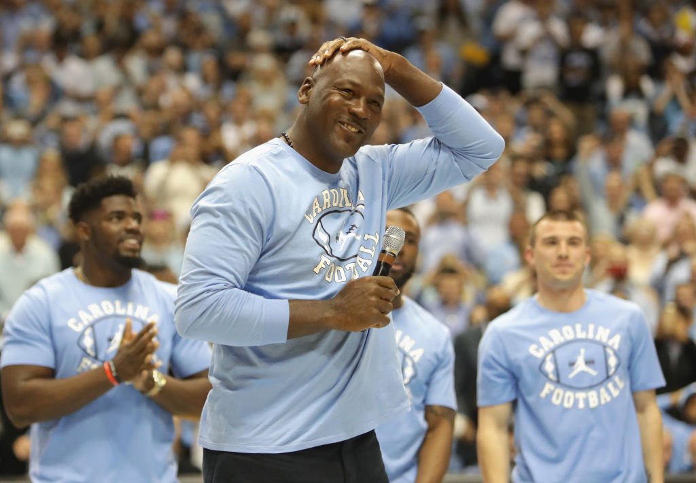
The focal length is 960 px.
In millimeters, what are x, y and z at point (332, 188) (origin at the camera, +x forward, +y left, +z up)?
(2926, 48, 161)

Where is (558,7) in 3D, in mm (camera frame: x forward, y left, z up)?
(14500, -3162, 3525)

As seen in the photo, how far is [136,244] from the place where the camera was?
4.24m

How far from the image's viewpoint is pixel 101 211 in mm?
4289

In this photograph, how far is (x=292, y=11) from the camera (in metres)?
14.3

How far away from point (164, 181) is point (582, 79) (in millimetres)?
6165

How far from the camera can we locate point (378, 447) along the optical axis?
3061mm

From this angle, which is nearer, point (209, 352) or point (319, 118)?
point (319, 118)

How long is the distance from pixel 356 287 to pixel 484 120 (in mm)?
895

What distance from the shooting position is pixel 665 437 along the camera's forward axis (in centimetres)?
644

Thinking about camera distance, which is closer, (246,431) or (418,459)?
(246,431)

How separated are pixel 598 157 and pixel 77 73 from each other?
6.90 meters

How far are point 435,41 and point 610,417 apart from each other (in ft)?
34.1

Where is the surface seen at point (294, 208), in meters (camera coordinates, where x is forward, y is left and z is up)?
(2.79, 0.15, 0.10)

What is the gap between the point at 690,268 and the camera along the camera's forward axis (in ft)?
28.5

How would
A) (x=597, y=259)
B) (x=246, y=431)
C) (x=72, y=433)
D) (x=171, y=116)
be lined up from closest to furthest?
(x=246, y=431)
(x=72, y=433)
(x=597, y=259)
(x=171, y=116)

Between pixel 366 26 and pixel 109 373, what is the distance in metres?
10.8

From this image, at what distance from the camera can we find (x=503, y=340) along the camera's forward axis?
4527 millimetres

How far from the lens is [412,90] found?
10.2 feet

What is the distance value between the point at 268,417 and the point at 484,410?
6.39ft

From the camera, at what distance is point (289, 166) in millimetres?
2883

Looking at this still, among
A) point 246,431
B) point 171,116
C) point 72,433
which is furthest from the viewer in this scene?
point 171,116

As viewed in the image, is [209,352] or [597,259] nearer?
[209,352]
